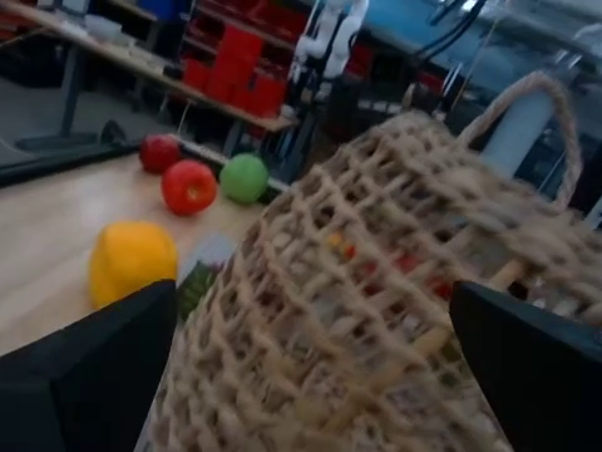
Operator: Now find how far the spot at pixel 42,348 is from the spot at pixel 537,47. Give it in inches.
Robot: 213.8
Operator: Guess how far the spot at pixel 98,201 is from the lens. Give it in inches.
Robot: 19.8
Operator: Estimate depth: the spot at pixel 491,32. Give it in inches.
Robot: 175.2
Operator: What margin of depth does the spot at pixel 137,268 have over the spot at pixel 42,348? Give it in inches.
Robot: 9.7
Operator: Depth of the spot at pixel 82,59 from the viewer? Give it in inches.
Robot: 107.3
